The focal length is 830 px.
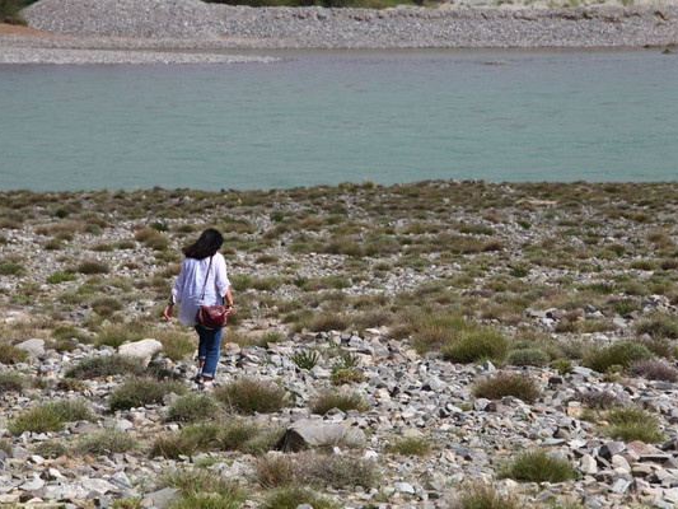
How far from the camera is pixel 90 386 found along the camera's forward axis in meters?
9.79

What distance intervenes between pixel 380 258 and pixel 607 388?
41.5ft

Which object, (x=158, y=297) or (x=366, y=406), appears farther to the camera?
(x=158, y=297)

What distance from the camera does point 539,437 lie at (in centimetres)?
778

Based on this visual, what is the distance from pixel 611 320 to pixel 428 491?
8.36 m

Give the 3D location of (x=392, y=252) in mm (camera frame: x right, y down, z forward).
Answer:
(1441, -51, 22463)

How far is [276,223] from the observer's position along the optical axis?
2709cm

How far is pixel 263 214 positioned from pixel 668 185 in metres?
17.3

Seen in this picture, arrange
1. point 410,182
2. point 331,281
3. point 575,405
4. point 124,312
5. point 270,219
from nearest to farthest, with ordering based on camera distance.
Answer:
point 575,405, point 124,312, point 331,281, point 270,219, point 410,182

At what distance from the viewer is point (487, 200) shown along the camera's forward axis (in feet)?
101

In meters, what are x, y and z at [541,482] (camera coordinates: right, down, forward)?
(1.60, 1.81, 6.59)

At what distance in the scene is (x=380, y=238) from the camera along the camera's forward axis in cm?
2389

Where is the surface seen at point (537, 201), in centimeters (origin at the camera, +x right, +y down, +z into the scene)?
(727, -193, 3044)

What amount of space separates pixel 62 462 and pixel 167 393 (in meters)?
2.25

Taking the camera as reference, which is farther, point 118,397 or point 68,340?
point 68,340

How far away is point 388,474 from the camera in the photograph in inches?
270

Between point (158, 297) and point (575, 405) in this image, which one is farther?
point (158, 297)

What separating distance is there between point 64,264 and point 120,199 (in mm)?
11497

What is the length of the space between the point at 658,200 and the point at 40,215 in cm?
2162

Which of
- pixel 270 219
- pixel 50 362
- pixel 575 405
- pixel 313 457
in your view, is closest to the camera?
pixel 313 457

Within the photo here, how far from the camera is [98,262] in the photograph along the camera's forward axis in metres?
20.1

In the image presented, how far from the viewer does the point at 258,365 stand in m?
10.9

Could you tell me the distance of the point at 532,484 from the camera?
6.55 metres
